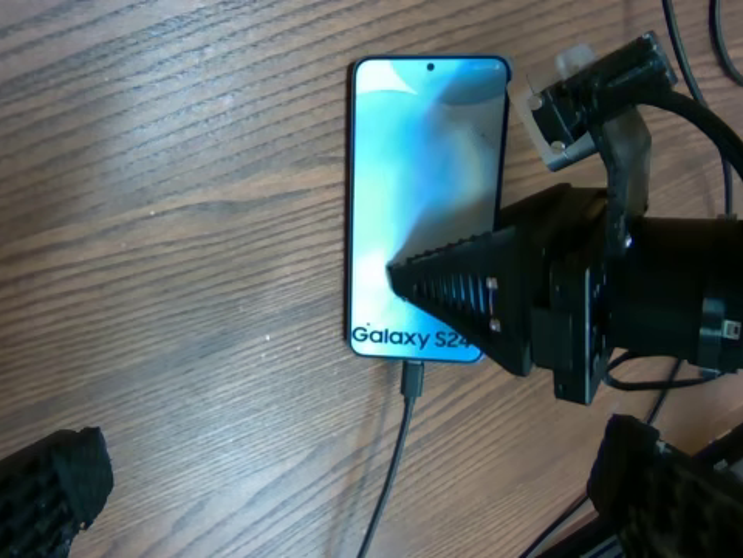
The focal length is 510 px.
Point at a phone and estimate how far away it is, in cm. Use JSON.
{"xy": [429, 99], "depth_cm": 24.0}
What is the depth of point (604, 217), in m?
0.202
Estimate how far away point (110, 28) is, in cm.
20.5
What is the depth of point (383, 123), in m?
0.246
